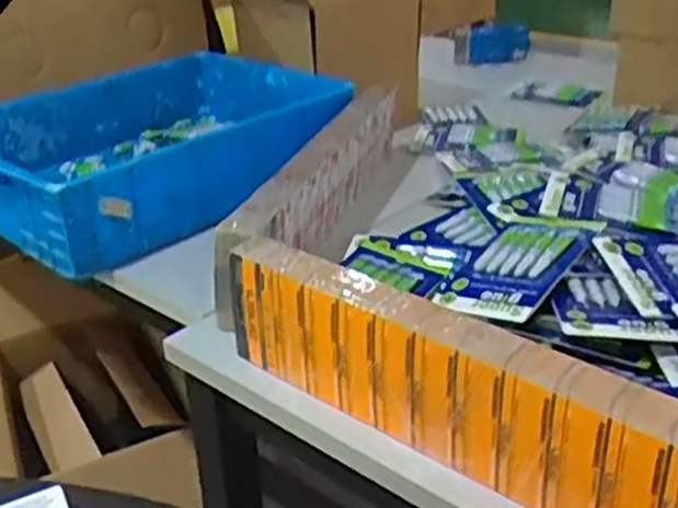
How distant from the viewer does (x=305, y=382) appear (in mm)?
751

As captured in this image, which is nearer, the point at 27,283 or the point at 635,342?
the point at 635,342

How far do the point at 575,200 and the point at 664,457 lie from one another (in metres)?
0.48

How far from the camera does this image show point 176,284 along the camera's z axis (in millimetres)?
925

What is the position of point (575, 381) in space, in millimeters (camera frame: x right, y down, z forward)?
(159, 86, 563)

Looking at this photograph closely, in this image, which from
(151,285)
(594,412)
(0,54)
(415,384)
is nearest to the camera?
(594,412)

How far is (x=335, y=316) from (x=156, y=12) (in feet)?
2.73

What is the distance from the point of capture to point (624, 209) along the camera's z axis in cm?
93.3

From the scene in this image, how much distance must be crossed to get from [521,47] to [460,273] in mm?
950

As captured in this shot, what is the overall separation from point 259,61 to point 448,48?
1.816ft

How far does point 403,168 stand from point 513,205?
36.4 cm

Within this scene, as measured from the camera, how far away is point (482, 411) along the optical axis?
61.2 centimetres

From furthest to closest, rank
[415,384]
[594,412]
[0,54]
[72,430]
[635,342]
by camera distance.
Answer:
[72,430]
[0,54]
[635,342]
[415,384]
[594,412]

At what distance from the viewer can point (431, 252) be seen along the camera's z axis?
0.92 meters

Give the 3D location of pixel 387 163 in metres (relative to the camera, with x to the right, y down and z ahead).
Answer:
(0.071, -0.134, 1.230)

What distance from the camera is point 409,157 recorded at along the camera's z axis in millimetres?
1306

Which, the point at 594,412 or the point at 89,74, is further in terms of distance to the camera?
the point at 89,74

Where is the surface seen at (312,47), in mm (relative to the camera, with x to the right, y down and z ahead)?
(-39, -309, 1236)

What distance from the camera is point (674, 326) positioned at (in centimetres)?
74.2

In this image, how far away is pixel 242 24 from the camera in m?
1.34

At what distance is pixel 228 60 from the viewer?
4.487 feet

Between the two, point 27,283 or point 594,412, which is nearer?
point 594,412

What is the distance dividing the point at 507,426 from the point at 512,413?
1.4cm
